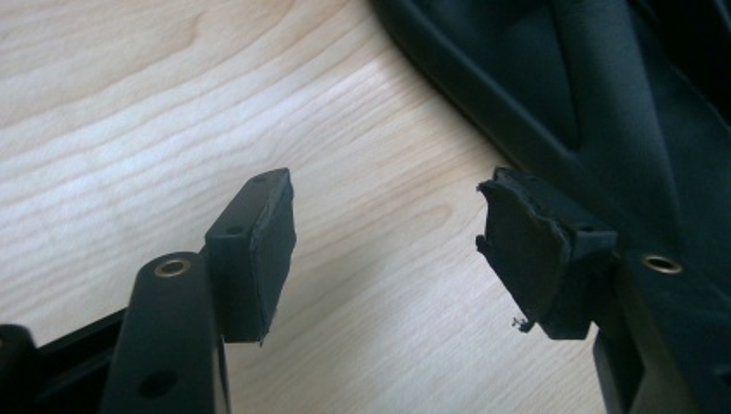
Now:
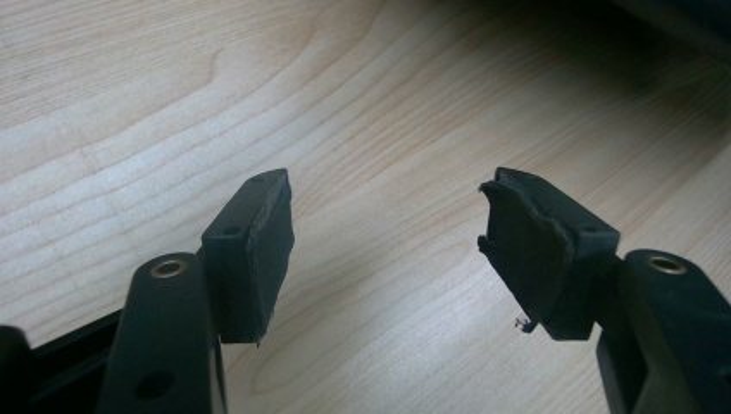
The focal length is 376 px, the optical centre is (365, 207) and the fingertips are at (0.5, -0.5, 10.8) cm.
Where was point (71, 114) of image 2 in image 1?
[52, 72]
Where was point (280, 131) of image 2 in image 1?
[261, 93]
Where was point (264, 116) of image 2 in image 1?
[245, 79]
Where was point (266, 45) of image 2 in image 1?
[249, 10]
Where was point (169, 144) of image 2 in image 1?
[151, 103]
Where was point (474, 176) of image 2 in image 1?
[458, 141]
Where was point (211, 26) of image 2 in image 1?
out of view
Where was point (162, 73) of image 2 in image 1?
[144, 34]
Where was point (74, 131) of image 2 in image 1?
[55, 89]
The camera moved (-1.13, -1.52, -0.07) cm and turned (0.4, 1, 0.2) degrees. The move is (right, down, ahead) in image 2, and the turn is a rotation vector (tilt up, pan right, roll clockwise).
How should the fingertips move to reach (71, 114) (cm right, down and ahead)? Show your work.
Match in image 1: (52, 72)
Lens distortion: small
Corrected for the turn = (52, 72) rotated by (-0.4, -1, -0.2) degrees = (41, 74)
Parallax in y = 74 - 114 = -40 px
Pixels from centre = 74 - 207 = -133 px
Depth = (focal length · move down - pixels from centre · move ahead) / parallax = (376 · (-1.52) - (-133) · (-0.07)) / (-40) = (-571.52 - 9.31) / (-40) = -580.83 / (-40) = 14.5 cm
Right of the camera ≈ -11.5 cm
Down from the camera ≈ -3.6 cm
From the fingertips = (right, down, depth) - fingertips = (-11.5, -3.6, 14.5) - (0.5, -0.5, 10.8) = (-12.0, -3.1, 3.7) cm
Would closing now pinch that exact spot? no
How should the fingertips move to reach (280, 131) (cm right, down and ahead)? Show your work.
Match in image 1: (261, 93)
Lens distortion: small
Corrected for the turn = (261, 93) rotated by (-0.4, -1, -0.2) degrees = (254, 96)
Parallax in y = 96 - 131 = -35 px
Pixels from centre = 96 - 207 = -111 px
Depth = (focal length · move down - pixels from centre · move ahead) / parallax = (376 · (-1.52) - (-111) · (-0.07)) / (-35) = (-571.52 - 7.77) / (-35) = -579.29 / (-35) = 16.6 cm
Right of the camera = (x - centre x) · depth / focal length = (280 - 365) · 16.6 / 376 = -3.8 cm
Down from the camera = (y - centre y) · depth / focal length = (131 - 207) · 16.6 / 376 = -3.4 cm
From the fingertips = (right, down, depth) - fingertips = (-3.8, -3.4, 16.6) - (0.5, -0.5, 10.8) = (-4.3, -2.9, 5.8) cm
Would closing now pinch that exact spot? no
